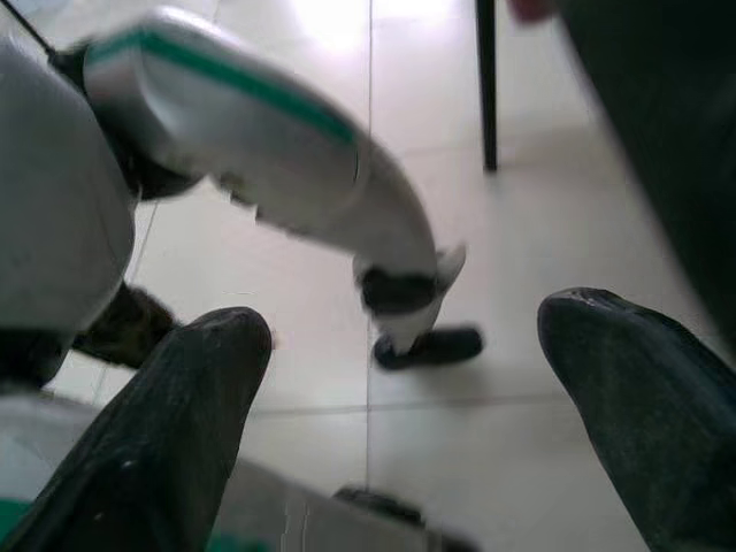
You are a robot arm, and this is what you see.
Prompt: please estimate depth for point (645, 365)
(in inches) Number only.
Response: 2.8

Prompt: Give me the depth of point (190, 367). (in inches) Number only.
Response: 2.8

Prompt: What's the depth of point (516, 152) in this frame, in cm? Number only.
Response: 92.2

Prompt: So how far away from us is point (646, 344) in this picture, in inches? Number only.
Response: 2.8

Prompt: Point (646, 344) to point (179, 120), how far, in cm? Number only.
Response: 23.3

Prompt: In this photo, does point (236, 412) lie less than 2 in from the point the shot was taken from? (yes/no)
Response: No.

